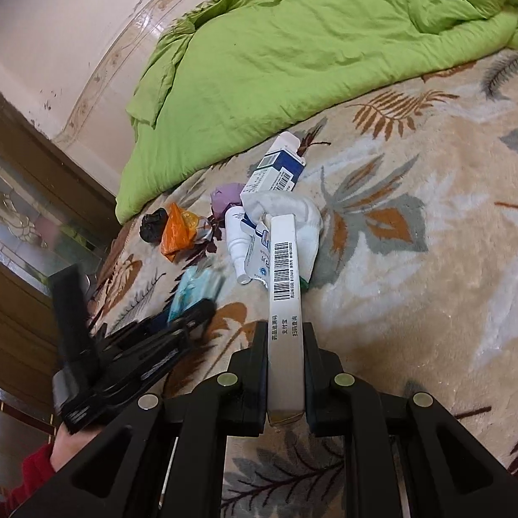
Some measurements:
Estimate how far from the lens the long white box is. (Unit: centimeters) A rough figure will do. about 11 centimetres
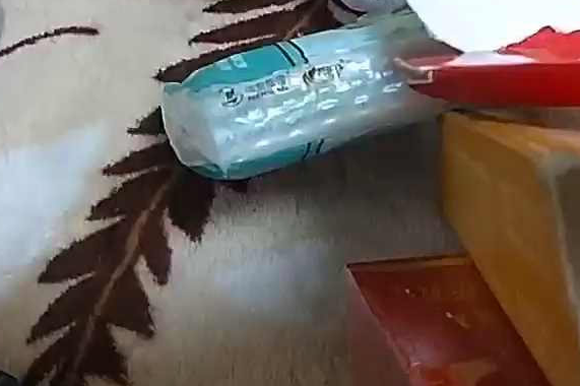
Estimate how far from the lens the teal pack is. (Unit: centimeters) A rough figure will do. about 10 centimetres
